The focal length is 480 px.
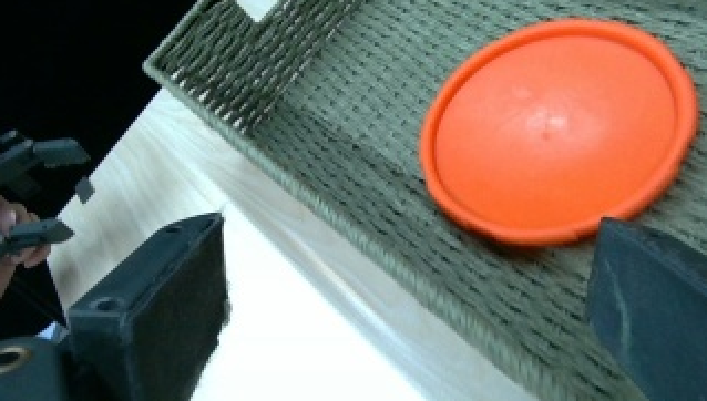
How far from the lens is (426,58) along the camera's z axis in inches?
14.74

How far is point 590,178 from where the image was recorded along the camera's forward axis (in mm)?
259

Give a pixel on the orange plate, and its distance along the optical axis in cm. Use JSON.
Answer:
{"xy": [559, 142], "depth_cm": 27.7}

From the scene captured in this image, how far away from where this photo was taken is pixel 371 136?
0.368 meters

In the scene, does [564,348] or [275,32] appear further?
[275,32]

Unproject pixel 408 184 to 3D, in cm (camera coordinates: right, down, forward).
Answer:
(3.8, -1.1, 33.0)

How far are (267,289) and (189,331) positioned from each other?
0.289 meters

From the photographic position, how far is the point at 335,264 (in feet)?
1.108

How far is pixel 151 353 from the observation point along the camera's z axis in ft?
0.226

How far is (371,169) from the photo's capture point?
354 millimetres

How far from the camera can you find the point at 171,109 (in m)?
0.567

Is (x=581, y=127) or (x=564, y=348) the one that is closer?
(x=564, y=348)

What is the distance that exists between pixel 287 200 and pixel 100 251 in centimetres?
25.7

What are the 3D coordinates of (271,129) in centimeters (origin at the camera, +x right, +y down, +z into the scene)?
(-7.4, -6.4, 43.5)

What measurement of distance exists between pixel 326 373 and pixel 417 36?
26.8 cm

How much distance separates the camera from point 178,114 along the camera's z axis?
21.84 inches

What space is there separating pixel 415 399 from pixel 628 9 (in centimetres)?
27.1

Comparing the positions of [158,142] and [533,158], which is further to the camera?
[158,142]
